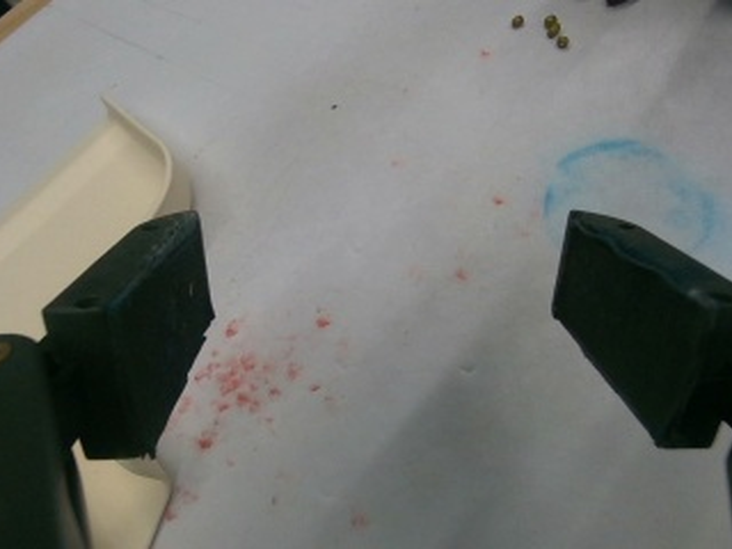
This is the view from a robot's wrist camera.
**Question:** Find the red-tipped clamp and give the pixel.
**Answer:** not in view

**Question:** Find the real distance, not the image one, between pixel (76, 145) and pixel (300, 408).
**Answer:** 0.192 meters

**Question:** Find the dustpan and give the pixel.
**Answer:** (10, 245)

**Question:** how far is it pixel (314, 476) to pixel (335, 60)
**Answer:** 0.173 meters

